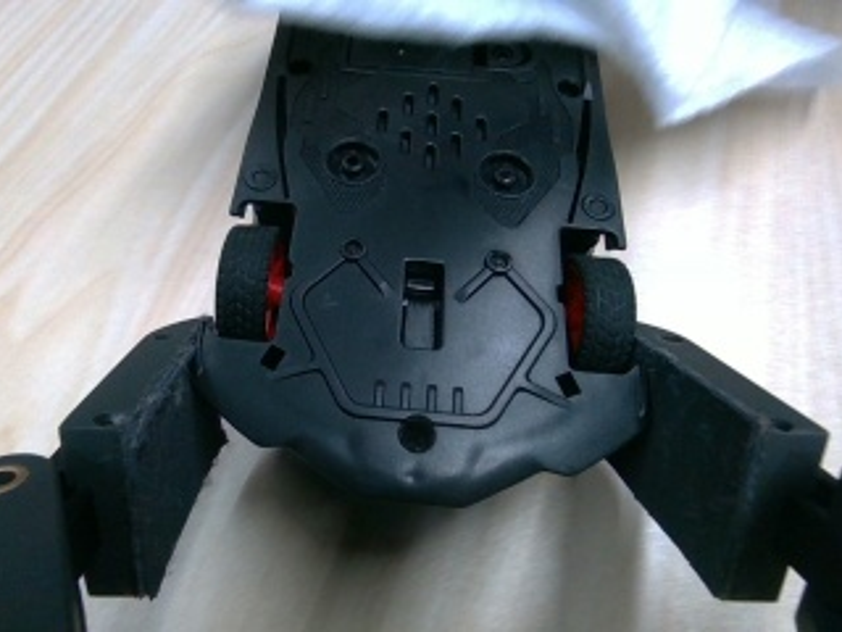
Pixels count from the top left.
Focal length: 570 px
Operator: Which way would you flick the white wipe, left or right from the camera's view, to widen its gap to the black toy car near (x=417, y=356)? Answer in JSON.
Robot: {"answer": "right"}
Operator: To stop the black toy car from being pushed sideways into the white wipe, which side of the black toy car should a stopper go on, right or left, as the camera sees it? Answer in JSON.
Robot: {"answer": "right"}
